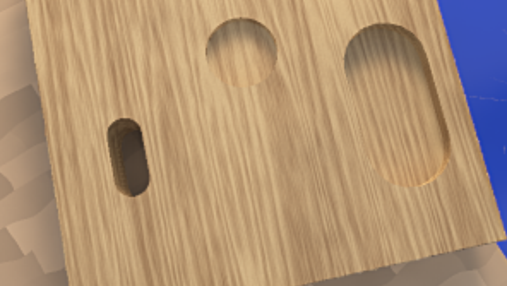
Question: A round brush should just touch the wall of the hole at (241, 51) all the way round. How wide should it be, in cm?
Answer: 3

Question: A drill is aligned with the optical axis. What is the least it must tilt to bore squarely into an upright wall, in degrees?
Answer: 82

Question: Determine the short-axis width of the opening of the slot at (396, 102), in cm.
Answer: 3

